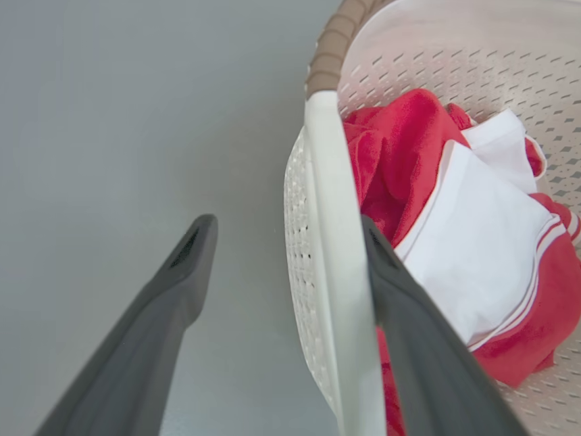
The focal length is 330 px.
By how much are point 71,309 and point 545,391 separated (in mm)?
303

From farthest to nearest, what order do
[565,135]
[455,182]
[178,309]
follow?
[565,135] > [455,182] > [178,309]

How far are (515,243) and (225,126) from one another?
199 mm

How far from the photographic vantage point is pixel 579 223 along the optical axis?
24.6 cm

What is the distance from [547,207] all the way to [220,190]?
0.23m

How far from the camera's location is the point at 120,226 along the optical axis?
21.6 centimetres

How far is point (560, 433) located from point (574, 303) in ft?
0.25

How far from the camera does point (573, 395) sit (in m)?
0.20

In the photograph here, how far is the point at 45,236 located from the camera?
0.669 feet

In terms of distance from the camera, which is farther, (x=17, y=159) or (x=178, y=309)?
(x=17, y=159)

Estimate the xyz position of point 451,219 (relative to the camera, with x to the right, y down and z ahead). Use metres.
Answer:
(0.083, 0.001, 0.175)

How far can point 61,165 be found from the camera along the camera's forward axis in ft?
0.68

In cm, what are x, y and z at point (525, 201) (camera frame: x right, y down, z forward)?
(14.0, -1.0, 20.2)

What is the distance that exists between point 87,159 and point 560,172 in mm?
355

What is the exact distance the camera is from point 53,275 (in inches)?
8.01

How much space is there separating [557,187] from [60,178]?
0.37m

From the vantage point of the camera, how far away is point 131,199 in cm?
21.9

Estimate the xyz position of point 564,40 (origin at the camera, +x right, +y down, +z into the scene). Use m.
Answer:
(0.153, -0.100, 0.183)

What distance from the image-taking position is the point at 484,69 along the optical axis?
0.20 meters

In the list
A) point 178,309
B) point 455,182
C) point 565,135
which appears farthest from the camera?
point 565,135

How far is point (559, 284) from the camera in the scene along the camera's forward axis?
0.21 metres

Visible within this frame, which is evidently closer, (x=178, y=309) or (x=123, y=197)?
(x=178, y=309)
